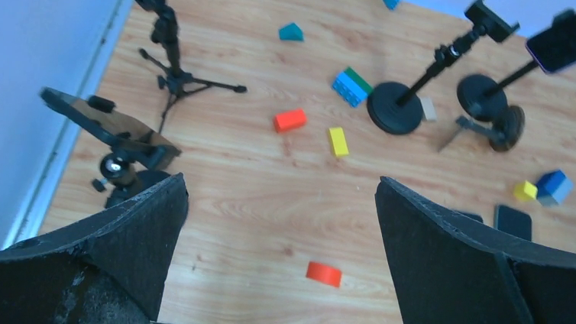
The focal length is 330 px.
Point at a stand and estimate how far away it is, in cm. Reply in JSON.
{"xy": [396, 113], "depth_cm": 61.8}
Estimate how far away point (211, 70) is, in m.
0.587
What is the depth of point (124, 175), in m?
0.311
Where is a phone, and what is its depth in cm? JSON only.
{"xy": [512, 221], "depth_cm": 59.7}
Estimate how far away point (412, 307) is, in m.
0.108
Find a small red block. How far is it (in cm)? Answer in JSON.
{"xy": [290, 121], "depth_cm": 55.6}
